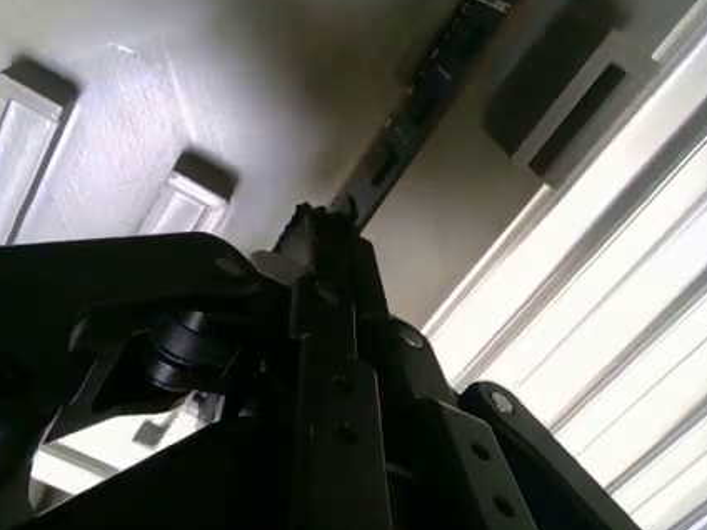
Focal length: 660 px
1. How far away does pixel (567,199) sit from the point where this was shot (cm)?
19.8 centimeters
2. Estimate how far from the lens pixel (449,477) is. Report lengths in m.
0.083 meters
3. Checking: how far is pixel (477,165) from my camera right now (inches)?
7.2 inches
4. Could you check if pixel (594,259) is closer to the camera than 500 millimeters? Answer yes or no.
yes
